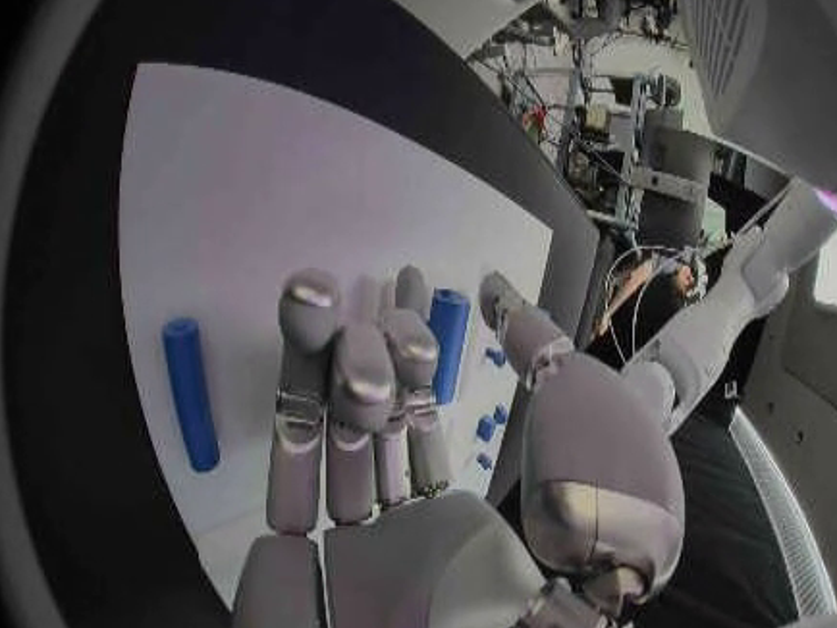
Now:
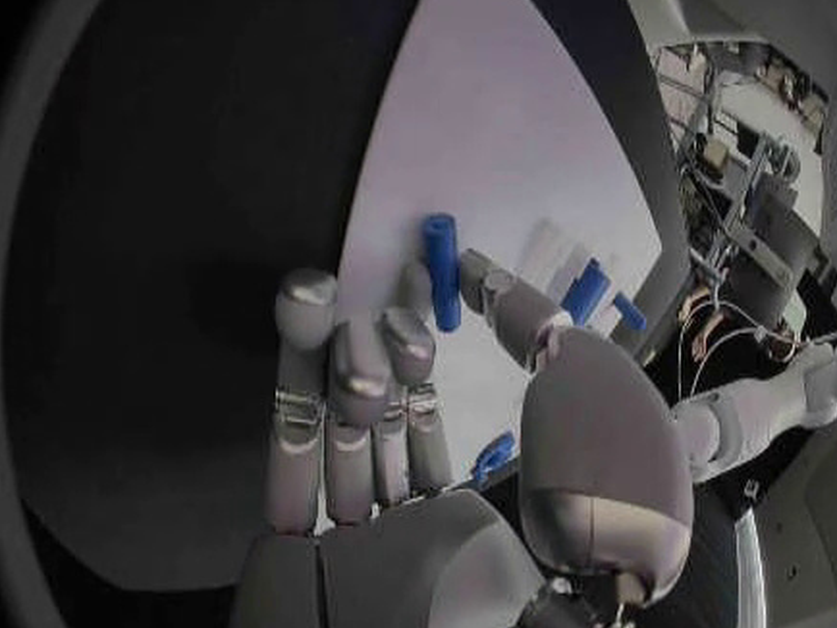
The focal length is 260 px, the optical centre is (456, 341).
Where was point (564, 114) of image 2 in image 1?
[356, 173]
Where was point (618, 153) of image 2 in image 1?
[451, 173]
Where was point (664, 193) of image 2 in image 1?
[537, 183]
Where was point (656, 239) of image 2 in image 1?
[544, 231]
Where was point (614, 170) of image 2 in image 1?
[453, 193]
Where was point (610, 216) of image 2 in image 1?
[469, 240]
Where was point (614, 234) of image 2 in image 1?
[483, 254]
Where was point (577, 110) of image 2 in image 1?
[373, 159]
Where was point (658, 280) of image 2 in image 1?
[566, 265]
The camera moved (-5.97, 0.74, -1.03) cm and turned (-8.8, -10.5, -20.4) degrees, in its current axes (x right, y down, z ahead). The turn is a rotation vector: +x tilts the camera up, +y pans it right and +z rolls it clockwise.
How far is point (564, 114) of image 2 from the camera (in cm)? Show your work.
Same point in image 1: (356, 173)
Lens distortion: too large to triangulate
Depth by eye ≈ 11.5 cm
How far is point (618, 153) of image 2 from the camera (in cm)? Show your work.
Same point in image 1: (451, 173)
Lens distortion: too large to triangulate
Depth by eye ≈ 15.2 cm
